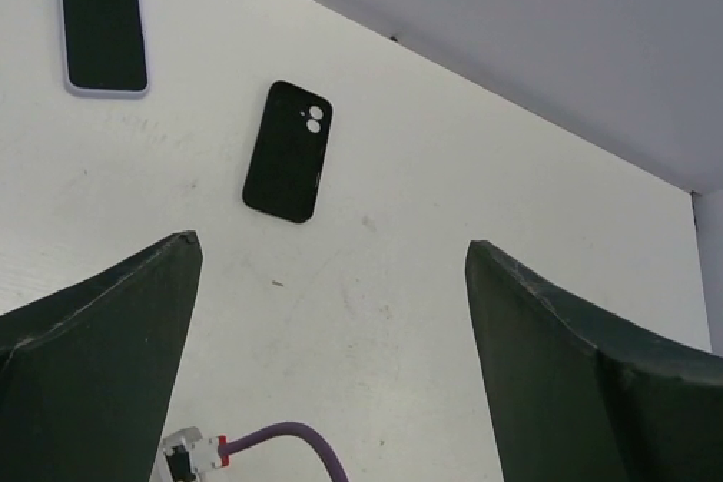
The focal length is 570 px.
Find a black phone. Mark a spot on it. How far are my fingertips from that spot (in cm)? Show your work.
Where the fingertips would meet: pixel (330, 250), depth ≈ 14.9 cm
Black phone: pixel (287, 163), depth ≈ 59.2 cm
Forward = object depth - fingertip depth = 59.2 - 14.9 = 44.3 cm
Right of the fingertips ≈ -6.0 cm
Down from the fingertips ≈ -4.0 cm
Straight-line distance = sqrt(forward^2 + right^2 + down^2) = sqrt(44.3^2 + (-6.0)^2 + (-4.0)^2) = 44.9 cm
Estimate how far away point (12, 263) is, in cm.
44.4
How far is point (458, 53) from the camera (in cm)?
75.3
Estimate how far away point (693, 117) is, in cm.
80.5
